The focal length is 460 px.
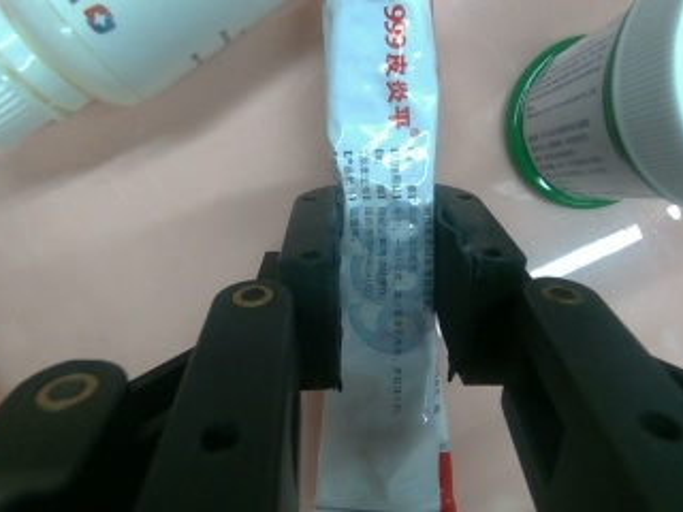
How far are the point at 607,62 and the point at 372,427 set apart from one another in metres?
0.077

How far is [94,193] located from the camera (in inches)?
4.13

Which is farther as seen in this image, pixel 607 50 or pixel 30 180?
pixel 30 180

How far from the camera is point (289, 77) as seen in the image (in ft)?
0.341

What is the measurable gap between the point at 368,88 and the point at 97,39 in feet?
0.148

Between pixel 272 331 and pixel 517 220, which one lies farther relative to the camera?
pixel 517 220

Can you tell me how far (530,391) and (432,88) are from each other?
2.20 inches

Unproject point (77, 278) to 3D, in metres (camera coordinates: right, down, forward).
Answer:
(-0.060, 0.005, 0.108)

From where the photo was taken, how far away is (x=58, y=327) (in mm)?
109

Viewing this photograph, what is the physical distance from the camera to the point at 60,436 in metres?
0.054

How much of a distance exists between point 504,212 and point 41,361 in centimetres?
11.5

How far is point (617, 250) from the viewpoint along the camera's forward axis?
11.3cm

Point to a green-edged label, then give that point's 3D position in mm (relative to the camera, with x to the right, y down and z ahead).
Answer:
(577, 124), at (41, -23, 78)

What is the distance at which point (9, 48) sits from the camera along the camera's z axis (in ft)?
0.259

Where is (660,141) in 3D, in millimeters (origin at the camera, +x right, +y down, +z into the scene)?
(42, -15, 59)

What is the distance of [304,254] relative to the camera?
0.080m

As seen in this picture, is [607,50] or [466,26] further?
[466,26]

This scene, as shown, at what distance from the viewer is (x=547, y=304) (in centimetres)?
7.3
